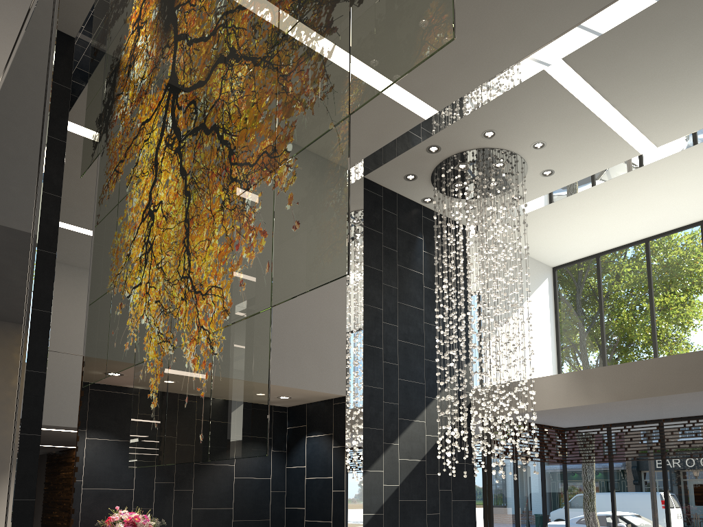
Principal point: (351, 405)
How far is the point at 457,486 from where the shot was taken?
883 centimetres

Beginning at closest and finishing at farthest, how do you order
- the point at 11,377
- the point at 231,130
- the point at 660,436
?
1. the point at 11,377
2. the point at 231,130
3. the point at 660,436

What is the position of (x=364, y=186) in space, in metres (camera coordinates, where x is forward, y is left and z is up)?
(8.23, -0.18, 3.04)

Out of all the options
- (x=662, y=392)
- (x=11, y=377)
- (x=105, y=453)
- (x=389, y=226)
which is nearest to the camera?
(x=11, y=377)

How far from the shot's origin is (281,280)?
222cm

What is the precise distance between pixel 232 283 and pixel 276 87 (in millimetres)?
807

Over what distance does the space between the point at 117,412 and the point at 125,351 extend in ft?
12.6

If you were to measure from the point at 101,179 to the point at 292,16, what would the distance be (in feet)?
7.52

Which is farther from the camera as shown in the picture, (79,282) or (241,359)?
(79,282)

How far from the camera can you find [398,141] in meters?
7.43

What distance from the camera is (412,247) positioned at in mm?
8764

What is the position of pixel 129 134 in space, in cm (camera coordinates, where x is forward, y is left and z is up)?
(375, 141, 172)

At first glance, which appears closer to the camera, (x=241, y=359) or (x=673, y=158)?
(x=241, y=359)

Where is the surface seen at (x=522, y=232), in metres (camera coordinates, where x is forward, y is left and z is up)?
(9.95, -2.88, 2.91)

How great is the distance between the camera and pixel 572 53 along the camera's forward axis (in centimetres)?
595

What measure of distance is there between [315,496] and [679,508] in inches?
230

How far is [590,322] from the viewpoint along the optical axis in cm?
1077

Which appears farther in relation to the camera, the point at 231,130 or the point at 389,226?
the point at 389,226

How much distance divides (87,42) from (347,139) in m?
5.36

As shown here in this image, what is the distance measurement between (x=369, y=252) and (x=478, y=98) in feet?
7.69

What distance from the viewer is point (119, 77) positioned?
13.3 ft

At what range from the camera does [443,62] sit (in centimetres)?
609

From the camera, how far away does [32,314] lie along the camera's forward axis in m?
5.25
